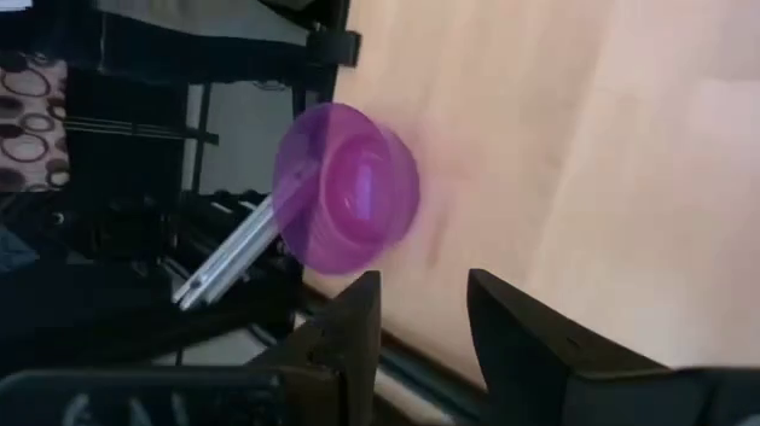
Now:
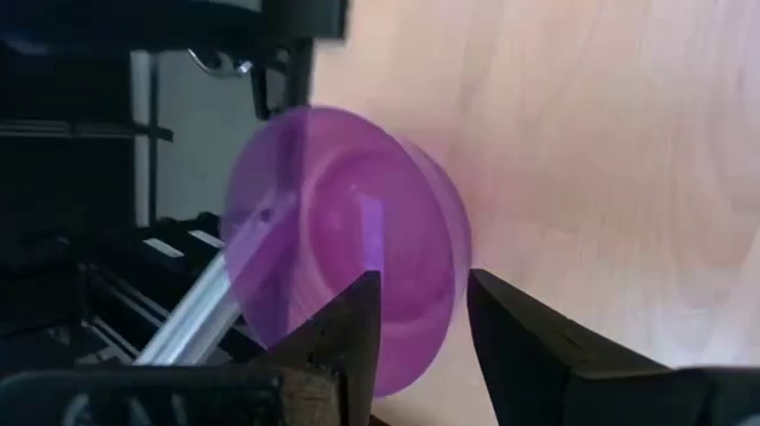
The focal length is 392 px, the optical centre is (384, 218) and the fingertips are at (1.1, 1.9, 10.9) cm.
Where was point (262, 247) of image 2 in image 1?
[295, 194]
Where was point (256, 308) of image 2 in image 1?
[289, 229]
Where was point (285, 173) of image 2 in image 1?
[313, 148]
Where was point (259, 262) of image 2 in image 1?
[292, 202]
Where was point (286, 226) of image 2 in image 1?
[311, 183]
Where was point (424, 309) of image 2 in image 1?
[389, 234]
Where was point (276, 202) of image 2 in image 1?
[305, 167]
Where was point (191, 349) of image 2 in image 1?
[234, 263]
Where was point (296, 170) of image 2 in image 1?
[320, 147]
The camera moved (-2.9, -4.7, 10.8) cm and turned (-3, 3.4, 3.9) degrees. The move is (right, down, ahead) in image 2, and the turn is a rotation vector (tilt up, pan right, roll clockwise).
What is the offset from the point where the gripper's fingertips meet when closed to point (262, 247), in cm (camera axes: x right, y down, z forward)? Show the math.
Same point in image 1: (295, 194)
Lens distortion: small
With the camera's turn undone = (295, 194) rotated by (3, -3.4, -3.9) degrees = (268, 180)
Shift in y = 180 - 247 = -67 px
Pixels from centre = 180 - 218 = -38 px
Depth = (focal length * move down - pixels from centre * move ahead) / shift = (392 * (-4.7) - (-38) * 10.8) / (-67) = (-1842.4 - (-410.4)) / (-67) = -1432 / (-67) = 21.4 cm
Right of the camera = (x - centre x) * depth / focal length = (262 - 384) * 21.4 / 392 = -6.7 cm
Down from the camera = (y - centre y) * depth / focal length = (247 - 218) * 21.4 / 392 = 1.6 cm
From the fingertips = (right, down, depth) - fingertips = (-6.7, 1.6, 21.4) - (1.1, 1.9, 10.9) = (-7.8, -0.3, 10.5) cm
Would closing now pinch that exact spot? no
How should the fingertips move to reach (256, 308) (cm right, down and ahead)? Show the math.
Same point in image 1: (289, 229)
Lens distortion: small
With the camera's turn undone = (289, 229) rotated by (3, -3.4, -3.9) degrees = (264, 216)
Shift in y = 216 - 308 = -92 px
Pixels from centre = 216 - 218 = -2 px
Depth = (focal length * move down - pixels from centre * move ahead) / shift = (392 * (-4.7) - (-2) * 10.8) / (-92) = (-1842.4 - (-21.6)) / (-92) = -1820.8 / (-92) = 19.8 cm
Right of the camera = (x - centre x) * depth / focal length = (256 - 384) * 19.8 / 392 = -6.5 cm
Down from the camera = (y - centre y) * depth / focal length = (308 - 218) * 19.8 / 392 = 4.5 cm
From the fingertips = (right, down, depth) - fingertips = (-6.5, 4.5, 19.8) - (1.1, 1.9, 10.9) = (-7.6, 2.6, 8.9) cm
Would closing now pinch that exact spot? no
